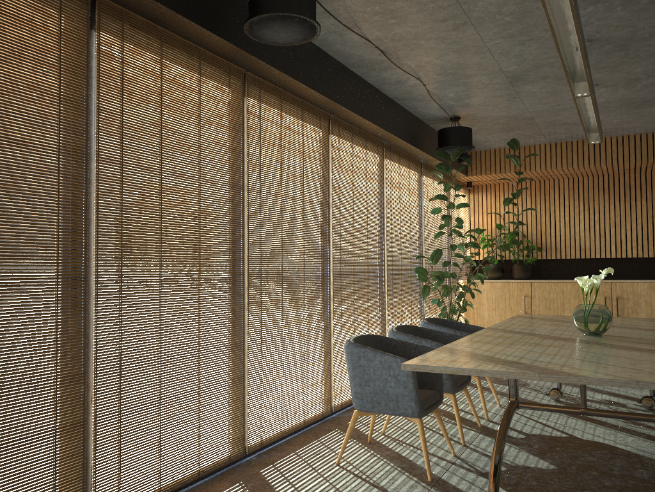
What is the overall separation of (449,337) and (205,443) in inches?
99.7

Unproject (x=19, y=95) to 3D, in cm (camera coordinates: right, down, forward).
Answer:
(-154, -75, 284)

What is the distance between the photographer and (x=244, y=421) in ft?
14.4

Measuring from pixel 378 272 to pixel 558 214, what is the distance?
4914mm

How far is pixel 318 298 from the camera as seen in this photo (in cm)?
577

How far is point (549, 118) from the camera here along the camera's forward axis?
767 cm

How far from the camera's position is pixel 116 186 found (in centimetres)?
336

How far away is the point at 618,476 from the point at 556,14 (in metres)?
3.13

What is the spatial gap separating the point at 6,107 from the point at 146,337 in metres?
1.52

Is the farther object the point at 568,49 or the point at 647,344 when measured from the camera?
the point at 647,344

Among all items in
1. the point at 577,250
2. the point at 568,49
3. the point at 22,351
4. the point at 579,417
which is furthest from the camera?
the point at 577,250

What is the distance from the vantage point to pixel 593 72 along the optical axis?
5.90m

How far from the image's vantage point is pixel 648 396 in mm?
5898

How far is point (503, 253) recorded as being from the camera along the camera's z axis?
416 inches

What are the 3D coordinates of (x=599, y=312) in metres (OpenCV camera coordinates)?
(2.14, 0.53, 4.47)

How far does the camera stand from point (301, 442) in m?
4.85

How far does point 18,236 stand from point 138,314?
90cm

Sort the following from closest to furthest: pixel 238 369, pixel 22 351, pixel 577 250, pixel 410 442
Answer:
pixel 22 351 → pixel 238 369 → pixel 410 442 → pixel 577 250

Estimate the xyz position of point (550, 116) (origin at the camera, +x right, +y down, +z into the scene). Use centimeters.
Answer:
(297, -173, 757)

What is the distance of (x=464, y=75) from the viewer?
5.96 m

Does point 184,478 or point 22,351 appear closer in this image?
point 22,351

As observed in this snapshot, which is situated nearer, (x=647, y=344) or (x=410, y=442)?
(x=647, y=344)

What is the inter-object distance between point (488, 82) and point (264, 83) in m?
2.70
